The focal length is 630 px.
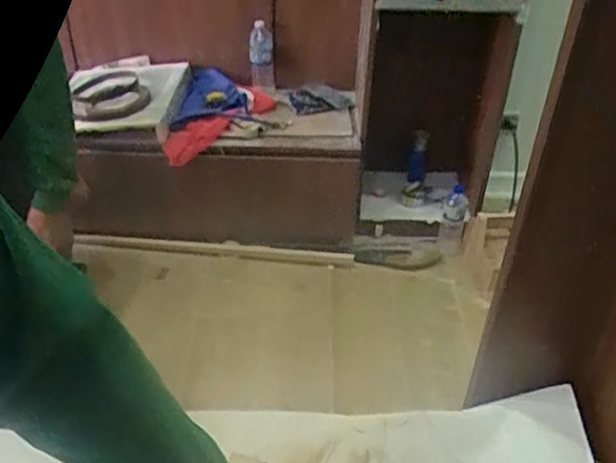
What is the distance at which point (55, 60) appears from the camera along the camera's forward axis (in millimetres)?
952

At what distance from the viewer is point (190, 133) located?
180.2 centimetres

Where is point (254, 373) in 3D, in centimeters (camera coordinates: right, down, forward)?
(-13.9, 37.2, 164.3)

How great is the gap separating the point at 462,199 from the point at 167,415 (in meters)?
1.516

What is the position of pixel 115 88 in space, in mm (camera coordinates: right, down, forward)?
(-585, -434, 1905)

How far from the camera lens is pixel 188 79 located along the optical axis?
1854mm

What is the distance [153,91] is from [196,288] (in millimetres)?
596

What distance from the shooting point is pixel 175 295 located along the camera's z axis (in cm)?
178.2

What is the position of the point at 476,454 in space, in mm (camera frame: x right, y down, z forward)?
(150, 198, 557)

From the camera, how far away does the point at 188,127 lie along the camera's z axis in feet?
5.961

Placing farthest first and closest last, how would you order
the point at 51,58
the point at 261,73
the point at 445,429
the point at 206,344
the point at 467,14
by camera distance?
the point at 261,73
the point at 206,344
the point at 467,14
the point at 51,58
the point at 445,429

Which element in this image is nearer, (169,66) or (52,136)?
(52,136)

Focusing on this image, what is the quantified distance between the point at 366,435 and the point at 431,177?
1465 millimetres

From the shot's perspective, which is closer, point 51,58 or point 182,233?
point 51,58

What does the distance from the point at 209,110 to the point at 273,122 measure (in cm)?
19.3

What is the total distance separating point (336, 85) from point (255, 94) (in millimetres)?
243

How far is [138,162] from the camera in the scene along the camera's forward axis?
1.831 metres

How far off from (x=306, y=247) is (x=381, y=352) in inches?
14.89

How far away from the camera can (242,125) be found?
173.2cm

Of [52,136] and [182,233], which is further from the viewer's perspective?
[182,233]

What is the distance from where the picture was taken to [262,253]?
1.835 meters

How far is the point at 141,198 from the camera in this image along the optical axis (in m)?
1.844

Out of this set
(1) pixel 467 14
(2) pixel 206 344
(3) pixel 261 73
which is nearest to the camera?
(1) pixel 467 14
